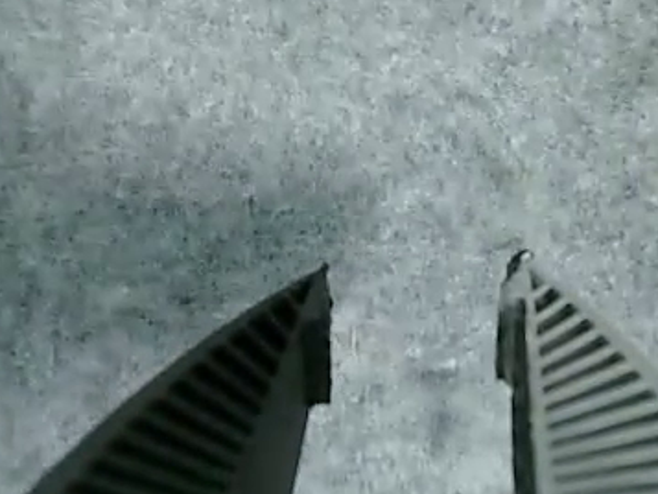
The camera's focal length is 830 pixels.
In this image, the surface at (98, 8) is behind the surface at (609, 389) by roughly 3.4 inches.
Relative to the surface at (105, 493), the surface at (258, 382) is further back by 0.8 inches.
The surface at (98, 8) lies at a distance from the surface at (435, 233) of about 3.5 inches.
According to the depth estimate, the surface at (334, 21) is 6.8 inches from the camera.
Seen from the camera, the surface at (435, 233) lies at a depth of 6.6 inches.
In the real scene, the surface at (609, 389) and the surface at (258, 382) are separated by 1.7 inches, point to point.
